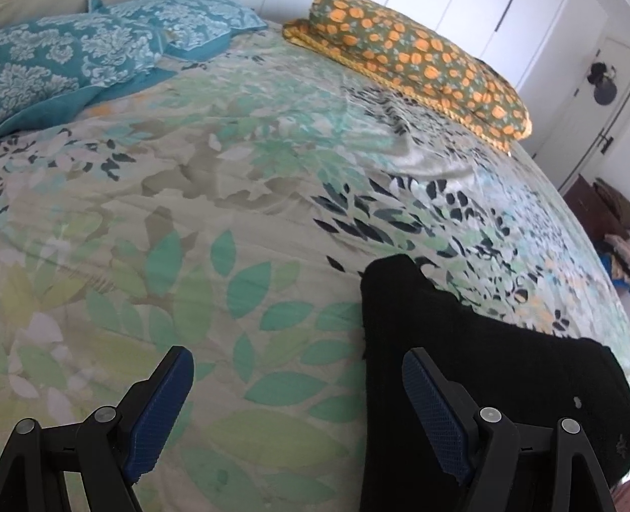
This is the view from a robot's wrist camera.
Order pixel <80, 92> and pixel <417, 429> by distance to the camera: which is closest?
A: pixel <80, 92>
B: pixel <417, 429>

B

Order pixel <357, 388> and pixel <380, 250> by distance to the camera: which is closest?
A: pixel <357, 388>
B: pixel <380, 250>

A

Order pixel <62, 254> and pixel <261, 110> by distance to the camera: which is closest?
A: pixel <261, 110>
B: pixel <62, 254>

B

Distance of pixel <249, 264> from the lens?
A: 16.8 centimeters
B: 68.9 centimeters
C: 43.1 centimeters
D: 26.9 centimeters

D

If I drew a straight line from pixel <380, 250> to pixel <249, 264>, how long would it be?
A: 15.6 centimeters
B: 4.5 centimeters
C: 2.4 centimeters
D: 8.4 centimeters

A

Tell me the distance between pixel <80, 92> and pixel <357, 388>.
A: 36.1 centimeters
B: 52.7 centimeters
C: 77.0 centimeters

B

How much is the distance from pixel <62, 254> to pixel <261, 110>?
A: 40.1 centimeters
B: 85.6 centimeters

A

